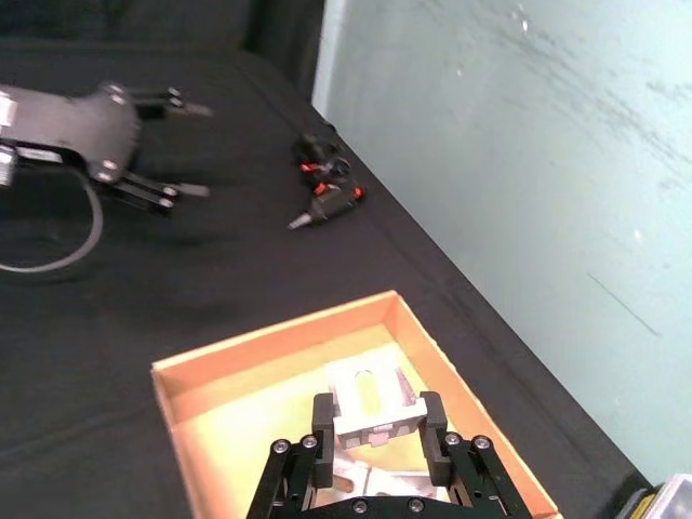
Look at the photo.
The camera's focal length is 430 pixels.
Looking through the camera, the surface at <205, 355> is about 28.6 cm away.
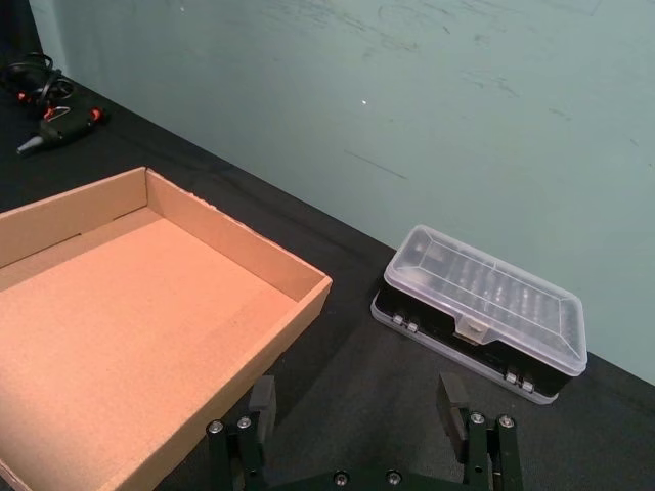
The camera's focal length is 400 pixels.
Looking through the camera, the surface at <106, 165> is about 41.2 cm away.
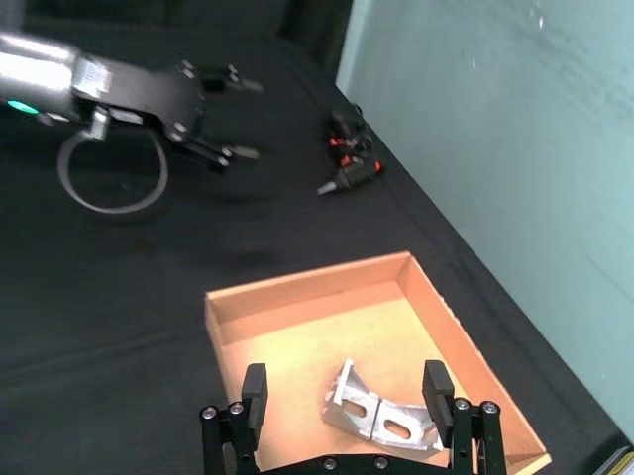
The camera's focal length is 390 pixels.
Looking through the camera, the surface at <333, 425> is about 29.4 cm away.
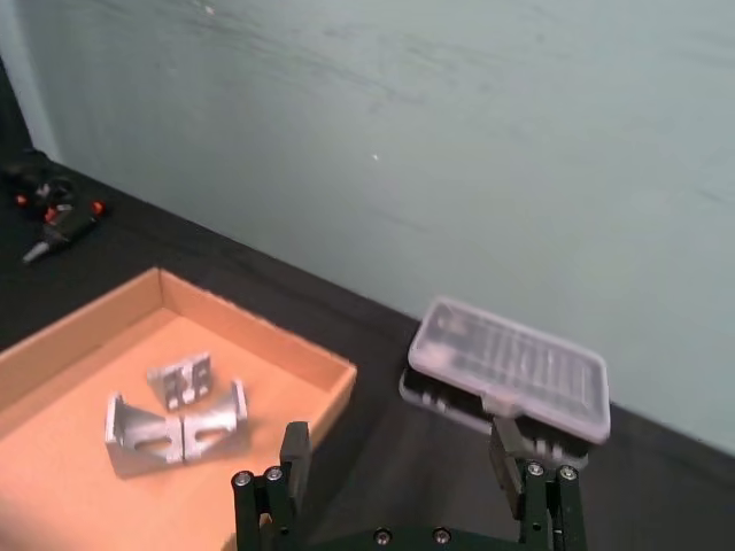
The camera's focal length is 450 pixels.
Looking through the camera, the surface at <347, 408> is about 36.0 cm away.
